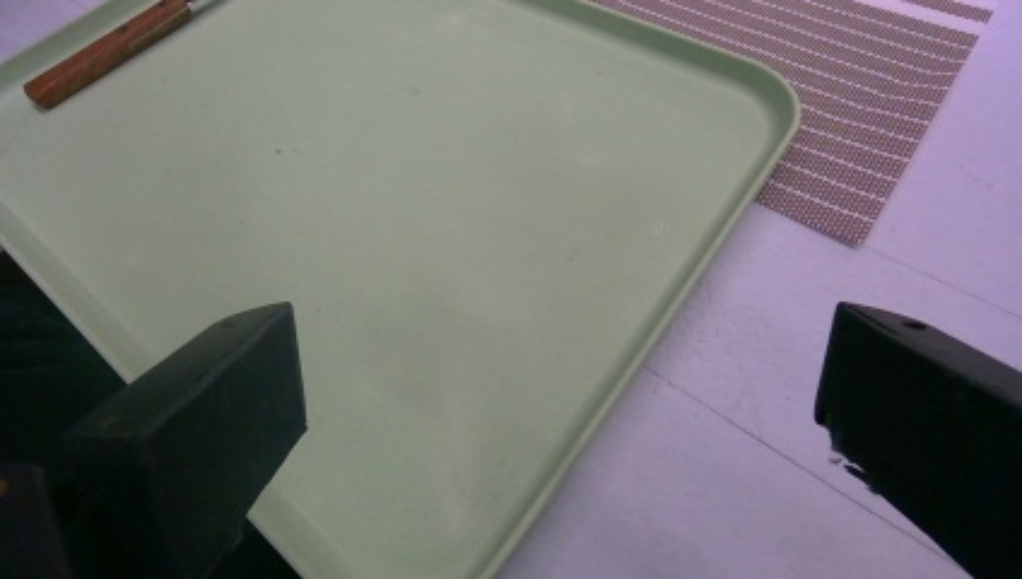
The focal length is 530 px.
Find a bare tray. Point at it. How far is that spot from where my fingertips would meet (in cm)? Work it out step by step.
Where the fingertips would meet: at (551, 319), depth: about 11.2 cm
Bare tray: at (483, 242), depth: about 21.5 cm
Ahead = object depth - fingertip depth = 21.5 - 11.2 = 10.3 cm
Right of the fingertips: about -2.0 cm
Down from the fingertips: about -2.6 cm
Straight-line distance = sqrt(ahead^2 + right^2 + down^2) = sqrt(10.3^2 + (-2.0)^2 + (-2.6)^2) = 10.8 cm
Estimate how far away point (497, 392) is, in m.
0.183
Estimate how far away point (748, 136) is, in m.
0.228
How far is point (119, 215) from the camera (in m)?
0.242
